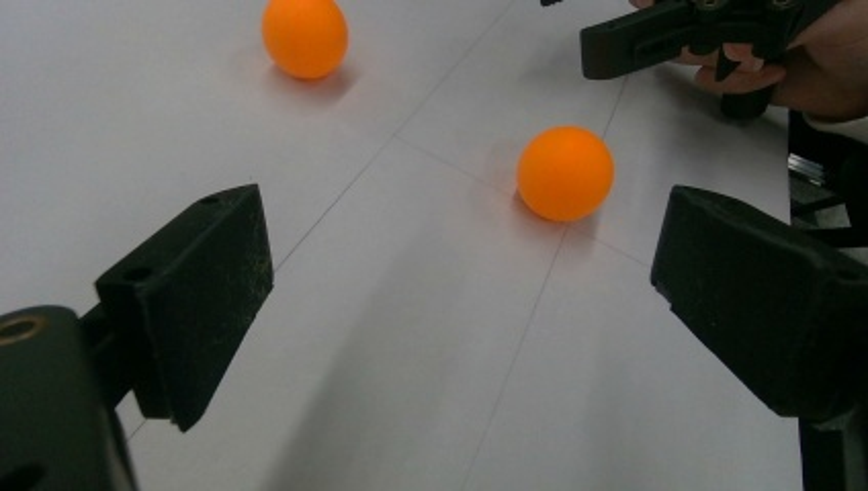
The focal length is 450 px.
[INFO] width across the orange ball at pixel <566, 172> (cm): 4
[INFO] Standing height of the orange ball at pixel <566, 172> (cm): 4
